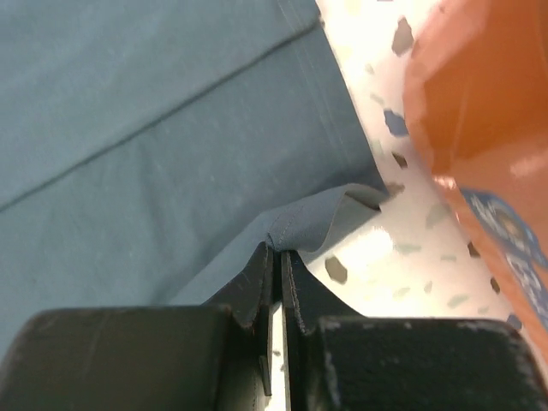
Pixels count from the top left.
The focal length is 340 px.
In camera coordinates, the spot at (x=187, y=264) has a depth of 23.1cm.
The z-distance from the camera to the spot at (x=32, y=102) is 22.3cm.
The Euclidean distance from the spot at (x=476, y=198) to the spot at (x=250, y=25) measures 16.7cm.
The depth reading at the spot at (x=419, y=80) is 16.0cm.
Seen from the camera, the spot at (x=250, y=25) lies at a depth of 21.1cm.
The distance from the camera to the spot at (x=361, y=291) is 22.7cm.
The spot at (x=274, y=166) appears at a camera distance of 22.1cm.
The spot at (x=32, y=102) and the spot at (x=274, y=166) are 16.8cm apart.
